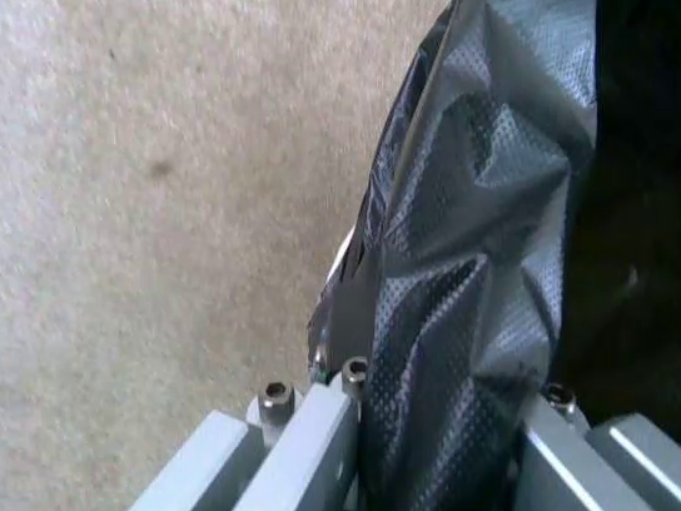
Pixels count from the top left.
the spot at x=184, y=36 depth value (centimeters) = 40.5
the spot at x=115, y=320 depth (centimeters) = 36.0
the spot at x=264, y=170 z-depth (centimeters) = 42.0
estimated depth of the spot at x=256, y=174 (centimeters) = 41.6
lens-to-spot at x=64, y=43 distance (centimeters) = 36.9
